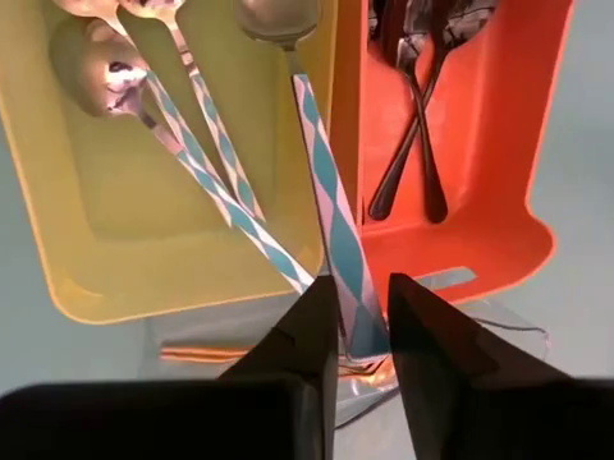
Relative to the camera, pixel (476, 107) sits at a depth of 285 mm.
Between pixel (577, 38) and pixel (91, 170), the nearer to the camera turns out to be pixel (91, 170).
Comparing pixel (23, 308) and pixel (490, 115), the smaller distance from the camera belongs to pixel (23, 308).
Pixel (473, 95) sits 281 mm from the camera.
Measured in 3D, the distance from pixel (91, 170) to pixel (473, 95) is 244 mm.
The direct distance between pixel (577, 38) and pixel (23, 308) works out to 413 mm.
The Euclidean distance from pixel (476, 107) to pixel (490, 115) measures 11 mm.
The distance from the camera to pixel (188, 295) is 210 mm.
